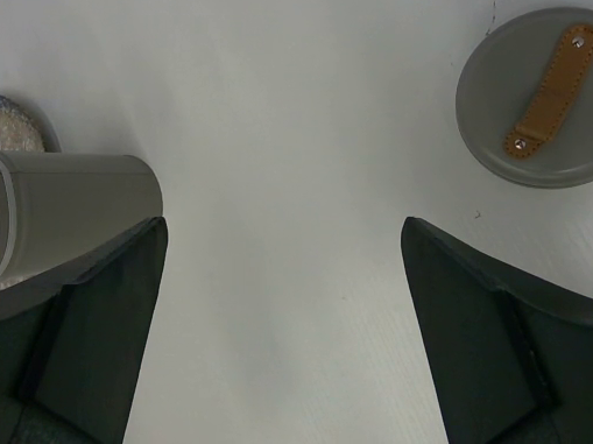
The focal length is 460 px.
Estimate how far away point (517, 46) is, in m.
0.274
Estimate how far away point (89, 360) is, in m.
0.092
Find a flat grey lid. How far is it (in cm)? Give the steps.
Position in the image: (557, 97)
Opposite edges: (555, 9), (555, 187)
Span in pixels = 187 - 9 = 178 px
True span ≈ 10.4 cm
Distance from the camera = focal length · true span / span in pixels = 460 · 10.4 / 178 = 26.9 cm
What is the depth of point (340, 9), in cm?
35.5
